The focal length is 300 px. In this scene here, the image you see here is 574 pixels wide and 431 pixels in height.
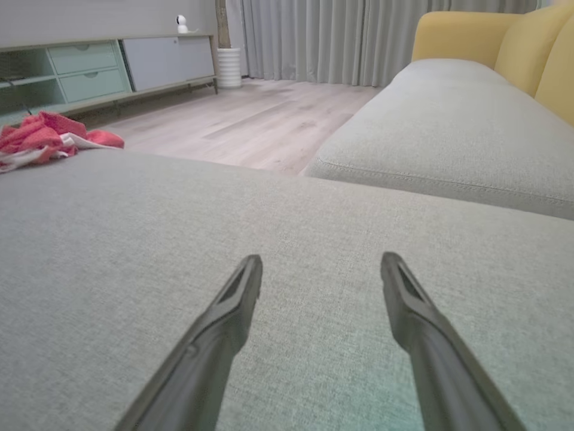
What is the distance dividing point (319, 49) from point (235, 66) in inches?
39.89

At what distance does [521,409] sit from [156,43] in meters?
2.735

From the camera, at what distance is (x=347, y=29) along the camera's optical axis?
3.248 meters

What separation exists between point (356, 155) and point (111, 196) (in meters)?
0.355

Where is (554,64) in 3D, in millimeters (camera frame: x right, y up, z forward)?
(950, 545, 966)

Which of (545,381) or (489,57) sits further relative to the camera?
(489,57)

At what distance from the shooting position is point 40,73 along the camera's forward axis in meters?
1.787

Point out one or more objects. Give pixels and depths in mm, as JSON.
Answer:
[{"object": "garment", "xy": [24, 140], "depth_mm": 415}]

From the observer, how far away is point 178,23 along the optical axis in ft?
8.661

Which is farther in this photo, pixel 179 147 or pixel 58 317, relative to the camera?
pixel 179 147

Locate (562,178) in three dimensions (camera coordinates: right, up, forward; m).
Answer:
(0.398, 0.056, 0.385)

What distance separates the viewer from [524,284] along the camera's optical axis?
171 millimetres

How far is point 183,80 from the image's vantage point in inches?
101.69

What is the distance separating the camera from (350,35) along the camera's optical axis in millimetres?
3258

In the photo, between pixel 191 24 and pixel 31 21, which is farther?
pixel 191 24

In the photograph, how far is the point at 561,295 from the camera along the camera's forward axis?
160 mm

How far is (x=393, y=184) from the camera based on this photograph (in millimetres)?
459

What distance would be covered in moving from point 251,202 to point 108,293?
0.454 ft
